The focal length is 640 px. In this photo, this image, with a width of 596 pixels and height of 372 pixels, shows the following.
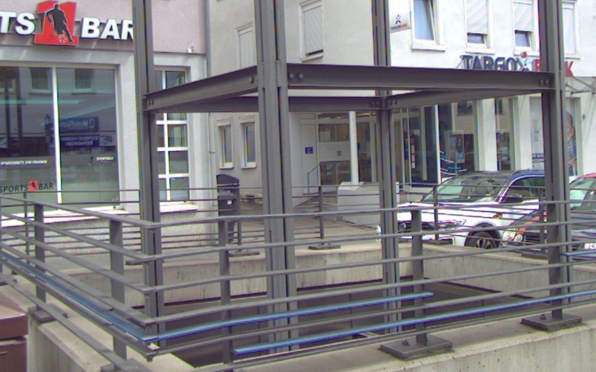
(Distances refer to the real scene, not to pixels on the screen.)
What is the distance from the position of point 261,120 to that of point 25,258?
327 inches

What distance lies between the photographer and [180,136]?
1410 centimetres

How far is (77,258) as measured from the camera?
10241mm

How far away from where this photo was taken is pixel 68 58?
11.6 metres

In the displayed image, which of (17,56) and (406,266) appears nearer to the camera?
(406,266)

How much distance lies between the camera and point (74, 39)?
11572mm

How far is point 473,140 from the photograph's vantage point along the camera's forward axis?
61.1ft

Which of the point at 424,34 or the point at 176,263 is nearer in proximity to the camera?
the point at 176,263

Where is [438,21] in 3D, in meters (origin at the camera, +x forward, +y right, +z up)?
(17.44, 3.69, 4.23)

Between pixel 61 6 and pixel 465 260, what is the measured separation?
340 inches

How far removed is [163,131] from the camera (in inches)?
573

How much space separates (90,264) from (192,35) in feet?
17.7

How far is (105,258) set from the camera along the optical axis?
10.5 m

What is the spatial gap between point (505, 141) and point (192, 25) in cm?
1073

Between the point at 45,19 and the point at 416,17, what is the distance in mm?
10140

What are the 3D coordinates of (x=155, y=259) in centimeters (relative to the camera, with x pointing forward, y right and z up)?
(1058, -240, -118)

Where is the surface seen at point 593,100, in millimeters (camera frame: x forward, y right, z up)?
(21771, 9452, 2675)

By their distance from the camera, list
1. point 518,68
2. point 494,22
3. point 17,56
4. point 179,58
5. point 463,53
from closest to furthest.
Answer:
point 518,68
point 17,56
point 179,58
point 463,53
point 494,22

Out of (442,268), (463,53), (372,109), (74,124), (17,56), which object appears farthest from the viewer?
(74,124)

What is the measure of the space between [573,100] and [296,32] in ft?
30.2

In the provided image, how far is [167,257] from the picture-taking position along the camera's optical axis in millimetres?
10754

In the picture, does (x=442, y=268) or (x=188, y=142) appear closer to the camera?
(x=442, y=268)

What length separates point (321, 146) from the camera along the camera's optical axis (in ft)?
67.4
